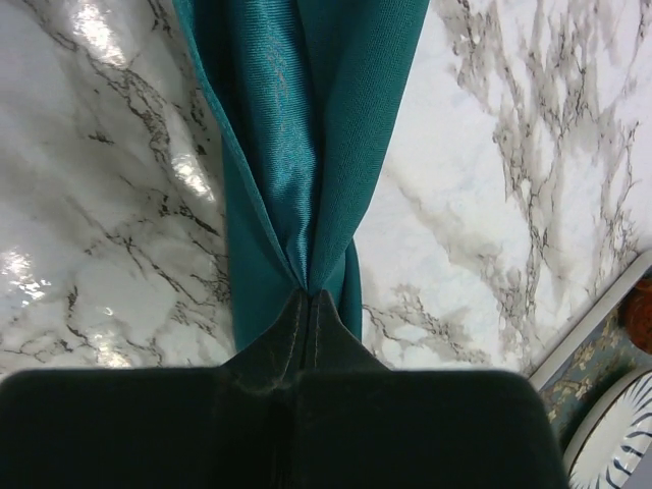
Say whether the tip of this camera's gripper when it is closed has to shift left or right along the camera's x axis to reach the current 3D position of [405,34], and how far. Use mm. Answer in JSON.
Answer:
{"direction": "right", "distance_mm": 32}

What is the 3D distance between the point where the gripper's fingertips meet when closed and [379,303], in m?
0.096

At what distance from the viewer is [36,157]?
5.45 inches

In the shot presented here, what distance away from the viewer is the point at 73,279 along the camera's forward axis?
156 millimetres

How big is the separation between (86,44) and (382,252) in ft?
0.534

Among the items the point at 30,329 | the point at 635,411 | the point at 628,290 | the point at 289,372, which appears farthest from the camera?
the point at 635,411

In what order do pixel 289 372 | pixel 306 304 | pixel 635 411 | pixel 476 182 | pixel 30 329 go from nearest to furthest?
pixel 289 372
pixel 306 304
pixel 30 329
pixel 476 182
pixel 635 411

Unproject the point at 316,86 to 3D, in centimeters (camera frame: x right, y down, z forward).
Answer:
(-0.4, -5.5, 13.7)

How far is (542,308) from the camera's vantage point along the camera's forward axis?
32.7cm

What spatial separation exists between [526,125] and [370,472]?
27.1 cm

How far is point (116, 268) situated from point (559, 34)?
0.278 m

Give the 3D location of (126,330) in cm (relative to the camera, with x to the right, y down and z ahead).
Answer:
(-8.7, 3.6, 17.1)

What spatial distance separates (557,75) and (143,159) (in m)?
0.251

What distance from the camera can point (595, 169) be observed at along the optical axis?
304 mm

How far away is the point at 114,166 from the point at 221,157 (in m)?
0.041

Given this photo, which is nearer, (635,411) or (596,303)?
(596,303)

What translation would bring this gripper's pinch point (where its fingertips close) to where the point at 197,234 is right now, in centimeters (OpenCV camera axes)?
(-5.1, -2.5, 2.5)

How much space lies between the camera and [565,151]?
27.9 cm

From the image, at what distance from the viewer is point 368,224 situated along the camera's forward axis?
216 millimetres

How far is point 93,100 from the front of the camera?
14.1cm

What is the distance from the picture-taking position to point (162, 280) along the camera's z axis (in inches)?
6.79

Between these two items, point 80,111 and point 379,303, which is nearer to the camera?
point 80,111

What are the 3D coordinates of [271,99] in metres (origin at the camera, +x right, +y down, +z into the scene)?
(-0.018, -0.047, 0.126)

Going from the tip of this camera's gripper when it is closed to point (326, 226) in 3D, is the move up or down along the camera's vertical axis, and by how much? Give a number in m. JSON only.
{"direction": "up", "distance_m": 0.026}

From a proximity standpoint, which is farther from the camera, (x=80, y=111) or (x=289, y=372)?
(x=80, y=111)

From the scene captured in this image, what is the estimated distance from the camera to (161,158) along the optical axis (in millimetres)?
158

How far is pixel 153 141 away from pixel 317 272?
0.084 m
